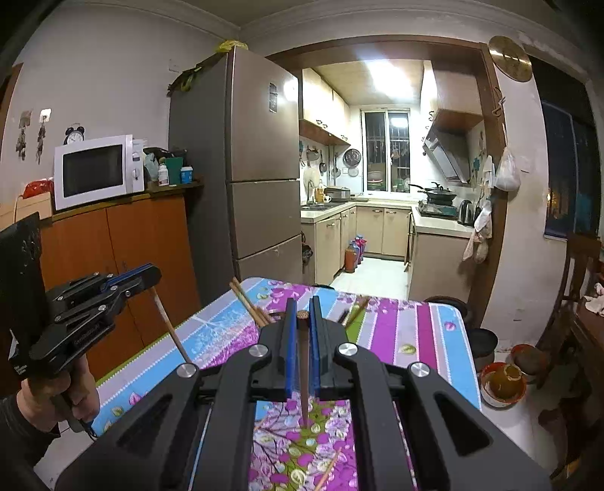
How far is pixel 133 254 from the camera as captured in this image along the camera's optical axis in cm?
77.1

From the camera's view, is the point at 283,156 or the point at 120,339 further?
the point at 283,156

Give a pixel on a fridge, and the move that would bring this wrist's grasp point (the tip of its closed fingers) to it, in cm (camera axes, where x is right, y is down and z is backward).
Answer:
(256, 170), offset (-22.2, -41.2, -90.9)

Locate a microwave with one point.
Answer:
(94, 170)

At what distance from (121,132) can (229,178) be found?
74.9cm

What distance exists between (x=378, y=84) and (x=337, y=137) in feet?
2.941

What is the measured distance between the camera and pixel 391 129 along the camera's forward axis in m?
3.057

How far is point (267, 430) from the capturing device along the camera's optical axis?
29.6 centimetres

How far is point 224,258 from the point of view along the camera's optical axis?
3.509ft

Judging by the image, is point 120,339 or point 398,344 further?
point 120,339

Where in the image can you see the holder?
(275, 314)

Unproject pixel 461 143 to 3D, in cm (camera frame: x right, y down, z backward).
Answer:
(149.3, -100.4, -163.8)

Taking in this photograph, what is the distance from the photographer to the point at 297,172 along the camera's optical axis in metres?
1.353

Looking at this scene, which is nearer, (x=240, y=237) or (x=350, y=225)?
(x=240, y=237)

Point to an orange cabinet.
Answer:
(124, 257)

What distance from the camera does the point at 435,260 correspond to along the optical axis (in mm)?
1492

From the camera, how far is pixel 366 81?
7.009 feet

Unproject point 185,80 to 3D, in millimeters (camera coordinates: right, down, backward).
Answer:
(-671, -963, -927)

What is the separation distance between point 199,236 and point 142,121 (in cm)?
79.5

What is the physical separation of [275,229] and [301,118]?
1.209m

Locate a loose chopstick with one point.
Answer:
[328,468]

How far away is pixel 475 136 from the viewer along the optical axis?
1362mm
